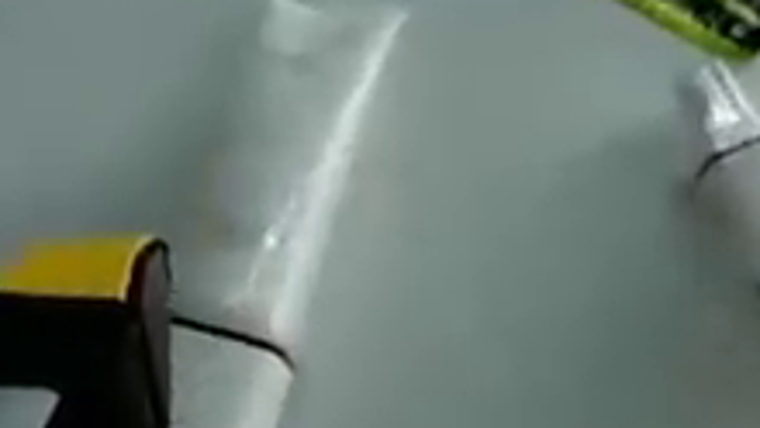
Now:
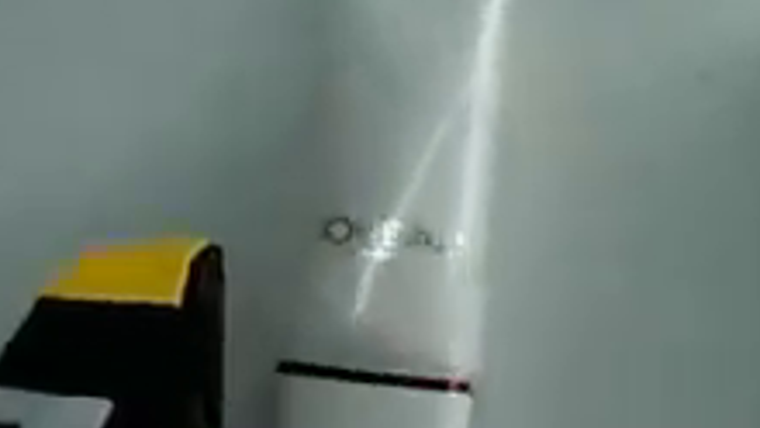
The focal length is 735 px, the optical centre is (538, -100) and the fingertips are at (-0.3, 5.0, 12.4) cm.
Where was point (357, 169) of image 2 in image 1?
[234, 205]
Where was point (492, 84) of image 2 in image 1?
[349, 145]
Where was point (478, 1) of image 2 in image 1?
[349, 84]
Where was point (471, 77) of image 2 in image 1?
[333, 137]
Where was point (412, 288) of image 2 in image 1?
[256, 281]
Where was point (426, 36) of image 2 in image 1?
[304, 108]
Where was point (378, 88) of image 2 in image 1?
[261, 143]
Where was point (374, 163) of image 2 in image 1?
[248, 199]
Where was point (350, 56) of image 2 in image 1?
[244, 122]
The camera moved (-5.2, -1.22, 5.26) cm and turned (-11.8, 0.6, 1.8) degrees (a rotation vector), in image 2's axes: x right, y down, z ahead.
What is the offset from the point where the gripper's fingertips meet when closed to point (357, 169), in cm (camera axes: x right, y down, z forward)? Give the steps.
In image 1: (234, 205)
Lens distortion: too large to triangulate
Depth by eye ≈ 16.2 cm
Right of the camera ≈ -4.3 cm
Down from the camera ≈ 6.4 cm
From the fingertips = (right, down, depth) − fingertips = (-4.3, 6.4, 16.2) − (-0.3, 5.0, 12.4) = (-4.0, 1.4, 3.8) cm
Between the fingers? no
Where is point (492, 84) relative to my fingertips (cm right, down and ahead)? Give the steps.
In image 1: (349, 145)
Lens distortion: too large to triangulate
Depth by eye ≈ 19.1 cm
Right of the camera = (x − centre x) × depth ÷ focal length = (492 − 538) × 19.1 ÷ 735 = -1.2 cm
Down from the camera = (y − centre y) × depth ÷ focal length = (84 − (-100)) × 19.1 ÷ 735 = 4.8 cm
From the fingertips = (right, down, depth) − fingertips = (-1.2, 4.8, 19.1) − (-0.3, 5.0, 12.4) = (-0.9, -0.2, 6.7) cm
Between the fingers? no
